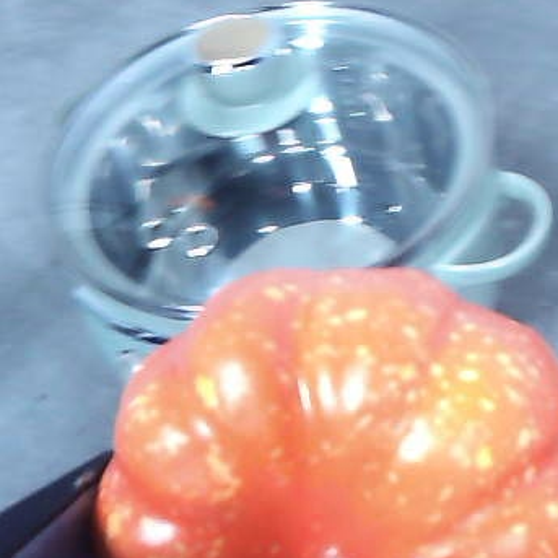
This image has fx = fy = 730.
What distance is the lid near (191, 178) from the robot's fingertips? Answer: approximately 39.4 cm
